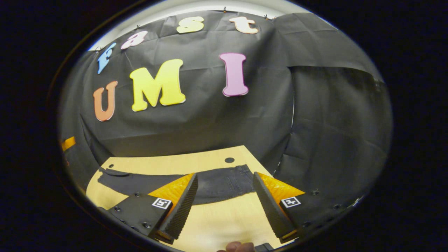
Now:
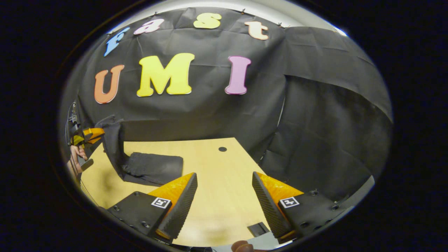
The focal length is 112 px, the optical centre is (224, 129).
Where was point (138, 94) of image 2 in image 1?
[134, 109]
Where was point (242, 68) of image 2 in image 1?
[237, 66]
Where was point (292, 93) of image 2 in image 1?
[301, 86]
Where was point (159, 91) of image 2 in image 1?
[153, 103]
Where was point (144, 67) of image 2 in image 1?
[134, 80]
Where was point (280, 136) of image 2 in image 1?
[297, 137]
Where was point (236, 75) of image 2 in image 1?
[232, 73]
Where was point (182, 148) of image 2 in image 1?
[185, 162]
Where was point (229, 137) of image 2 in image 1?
[238, 146]
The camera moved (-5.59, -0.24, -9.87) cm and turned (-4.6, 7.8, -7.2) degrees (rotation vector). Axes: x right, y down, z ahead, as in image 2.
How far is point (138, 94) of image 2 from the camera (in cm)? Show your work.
Match in image 1: (134, 109)
Lens distortion: too large to triangulate
Depth by eye ≈ 50.0 cm
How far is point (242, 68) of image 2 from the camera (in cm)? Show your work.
Match in image 1: (237, 66)
Lens distortion: too large to triangulate
Depth by eye ≈ 62.2 cm
